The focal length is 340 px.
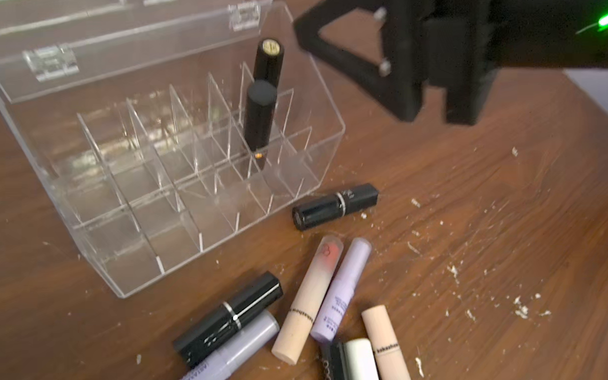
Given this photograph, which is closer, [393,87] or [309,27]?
[393,87]

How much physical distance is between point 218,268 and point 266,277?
0.04 metres

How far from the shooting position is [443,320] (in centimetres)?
26.9

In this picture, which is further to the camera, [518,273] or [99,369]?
[518,273]

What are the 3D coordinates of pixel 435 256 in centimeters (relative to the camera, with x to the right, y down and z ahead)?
(12.0, 5.7, 30.0)

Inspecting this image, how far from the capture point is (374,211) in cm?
30.8

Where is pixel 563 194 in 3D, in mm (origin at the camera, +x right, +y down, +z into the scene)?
(303, 5, 388)

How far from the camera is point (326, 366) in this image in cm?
22.0

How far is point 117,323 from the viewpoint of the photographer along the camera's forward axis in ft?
0.70

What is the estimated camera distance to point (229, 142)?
30.1cm

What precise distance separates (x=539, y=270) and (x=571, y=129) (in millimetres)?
245

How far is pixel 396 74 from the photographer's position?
158 millimetres

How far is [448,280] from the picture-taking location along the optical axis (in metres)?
0.29

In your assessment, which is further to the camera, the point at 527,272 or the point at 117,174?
the point at 527,272

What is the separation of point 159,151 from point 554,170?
0.44 meters

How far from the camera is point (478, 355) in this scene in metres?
0.26

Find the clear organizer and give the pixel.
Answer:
(140, 214)

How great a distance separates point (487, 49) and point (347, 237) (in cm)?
17.5
